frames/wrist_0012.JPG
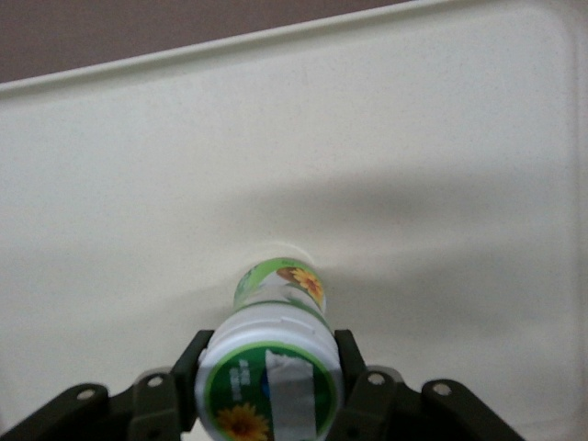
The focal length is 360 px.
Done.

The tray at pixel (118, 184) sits 0.19 m from the camera.
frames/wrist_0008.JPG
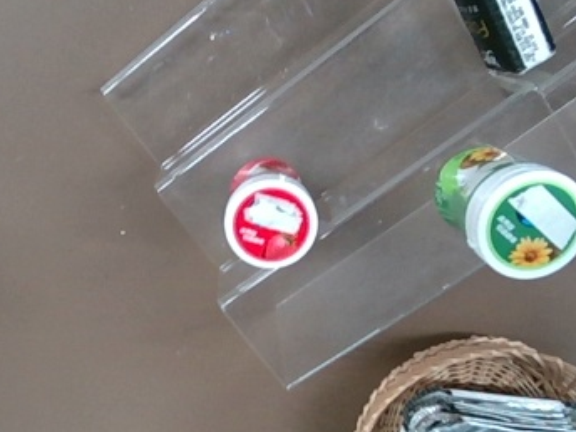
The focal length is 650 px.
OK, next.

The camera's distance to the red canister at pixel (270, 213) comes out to 0.39 m.
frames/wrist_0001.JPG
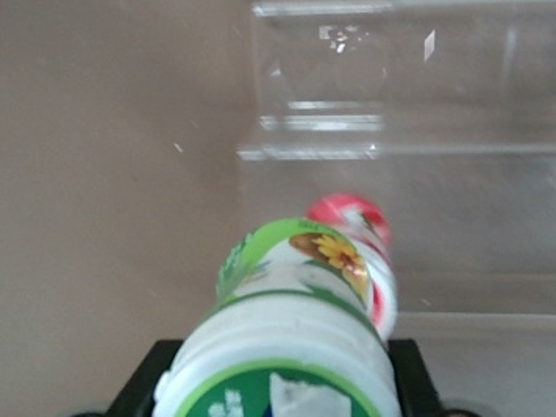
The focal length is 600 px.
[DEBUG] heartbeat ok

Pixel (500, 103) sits 0.40 m from the camera.
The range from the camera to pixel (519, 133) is 0.40 m.
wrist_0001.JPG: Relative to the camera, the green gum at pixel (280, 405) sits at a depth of 0.12 m.
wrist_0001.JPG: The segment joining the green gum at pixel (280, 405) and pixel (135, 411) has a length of 0.03 m.
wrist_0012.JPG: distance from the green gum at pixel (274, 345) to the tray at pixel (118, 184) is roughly 0.13 m
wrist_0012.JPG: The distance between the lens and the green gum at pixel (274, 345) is 0.12 m.
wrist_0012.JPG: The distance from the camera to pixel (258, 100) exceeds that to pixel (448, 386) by 0.09 m.
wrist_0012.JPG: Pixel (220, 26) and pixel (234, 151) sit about 0.06 m from each other.
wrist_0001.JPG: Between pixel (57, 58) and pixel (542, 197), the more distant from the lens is pixel (57, 58).
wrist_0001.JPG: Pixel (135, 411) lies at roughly 0.12 m from the camera.
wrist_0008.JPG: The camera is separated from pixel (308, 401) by 0.61 m.
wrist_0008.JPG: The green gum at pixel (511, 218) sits 0.33 m from the camera.
